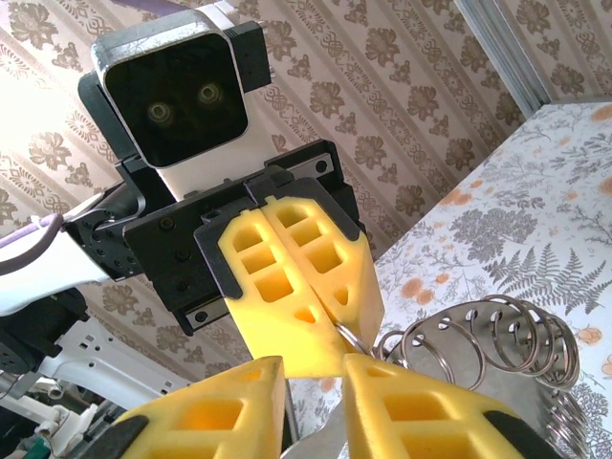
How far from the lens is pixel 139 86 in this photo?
0.12m

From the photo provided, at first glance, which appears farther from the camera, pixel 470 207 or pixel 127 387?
pixel 470 207

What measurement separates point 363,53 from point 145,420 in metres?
0.74

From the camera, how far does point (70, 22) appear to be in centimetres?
59.8

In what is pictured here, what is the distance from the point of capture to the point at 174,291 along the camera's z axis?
0.16m

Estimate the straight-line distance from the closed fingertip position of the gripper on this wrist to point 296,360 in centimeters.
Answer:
2.0

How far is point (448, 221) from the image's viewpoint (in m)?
0.67

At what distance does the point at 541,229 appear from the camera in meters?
0.50

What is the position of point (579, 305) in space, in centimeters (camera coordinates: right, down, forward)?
(28.7, 8.1, 39.1)

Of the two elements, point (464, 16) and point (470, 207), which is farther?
point (464, 16)

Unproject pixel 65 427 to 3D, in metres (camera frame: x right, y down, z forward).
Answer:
(-0.762, 0.623, 1.157)

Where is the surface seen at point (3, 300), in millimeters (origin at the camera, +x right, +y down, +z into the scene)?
(-281, 66, 339)

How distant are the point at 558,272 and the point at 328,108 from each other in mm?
469

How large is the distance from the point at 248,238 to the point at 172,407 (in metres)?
0.07

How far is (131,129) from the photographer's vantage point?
0.416 feet

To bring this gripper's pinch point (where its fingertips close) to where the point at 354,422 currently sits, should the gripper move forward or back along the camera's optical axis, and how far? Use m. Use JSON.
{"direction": "back", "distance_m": 0.018}

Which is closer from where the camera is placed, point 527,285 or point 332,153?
point 332,153

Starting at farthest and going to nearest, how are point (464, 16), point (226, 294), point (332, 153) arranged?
1. point (464, 16)
2. point (332, 153)
3. point (226, 294)

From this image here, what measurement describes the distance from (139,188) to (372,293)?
17.3cm

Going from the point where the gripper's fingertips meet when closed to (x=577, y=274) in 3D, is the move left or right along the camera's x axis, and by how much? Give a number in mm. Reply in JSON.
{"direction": "right", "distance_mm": 303}

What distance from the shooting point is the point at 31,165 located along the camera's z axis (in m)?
0.65

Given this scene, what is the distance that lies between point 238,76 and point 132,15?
2.048ft

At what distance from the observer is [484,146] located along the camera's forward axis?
788mm

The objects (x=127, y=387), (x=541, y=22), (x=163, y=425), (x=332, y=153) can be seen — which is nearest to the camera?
(x=163, y=425)

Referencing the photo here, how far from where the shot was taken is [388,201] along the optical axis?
0.79 meters

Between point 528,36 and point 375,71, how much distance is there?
281 mm

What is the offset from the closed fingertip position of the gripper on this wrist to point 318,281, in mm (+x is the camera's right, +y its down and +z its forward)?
(2, -19, 22)
